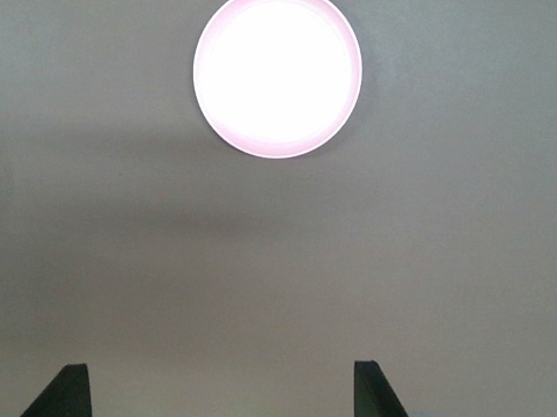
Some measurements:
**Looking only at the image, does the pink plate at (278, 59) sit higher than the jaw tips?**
Yes.

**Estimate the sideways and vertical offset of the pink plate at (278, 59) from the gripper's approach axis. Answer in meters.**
Go 0.046 meters to the right and 0.191 meters up.

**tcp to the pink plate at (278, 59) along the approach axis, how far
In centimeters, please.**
Still 39.3 centimeters.

